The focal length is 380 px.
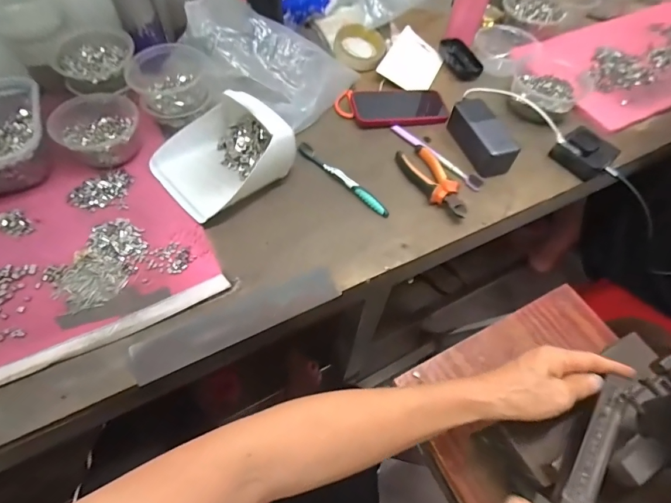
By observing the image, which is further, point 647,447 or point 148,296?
point 148,296

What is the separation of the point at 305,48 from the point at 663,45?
770mm

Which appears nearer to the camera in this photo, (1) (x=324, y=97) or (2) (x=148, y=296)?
(2) (x=148, y=296)

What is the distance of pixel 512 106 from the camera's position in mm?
699

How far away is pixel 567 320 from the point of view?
52.7 centimetres

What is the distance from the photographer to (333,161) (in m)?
0.604

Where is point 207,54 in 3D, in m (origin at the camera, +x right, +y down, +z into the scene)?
(-0.199, -0.308, 0.601)

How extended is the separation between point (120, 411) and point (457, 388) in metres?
0.381

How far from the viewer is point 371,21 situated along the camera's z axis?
0.740 meters

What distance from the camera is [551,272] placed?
1.129m

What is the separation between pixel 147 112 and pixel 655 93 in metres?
0.909

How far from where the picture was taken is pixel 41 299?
17.89 inches

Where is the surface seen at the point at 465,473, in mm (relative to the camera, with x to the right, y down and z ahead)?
(141, 240, 415)

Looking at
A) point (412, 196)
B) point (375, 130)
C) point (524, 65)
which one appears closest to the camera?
point (412, 196)

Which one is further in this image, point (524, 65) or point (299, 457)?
point (524, 65)

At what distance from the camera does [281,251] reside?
0.519 m

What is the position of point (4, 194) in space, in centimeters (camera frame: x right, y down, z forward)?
(-44.7, -7.7, 52.2)

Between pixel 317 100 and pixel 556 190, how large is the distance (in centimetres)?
41.2

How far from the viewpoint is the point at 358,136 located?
0.643m

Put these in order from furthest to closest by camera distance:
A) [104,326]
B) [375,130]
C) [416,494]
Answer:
[416,494], [375,130], [104,326]

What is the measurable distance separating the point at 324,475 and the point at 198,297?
0.254m

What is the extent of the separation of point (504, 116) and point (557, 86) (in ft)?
0.387

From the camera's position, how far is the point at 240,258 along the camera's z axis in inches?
19.77
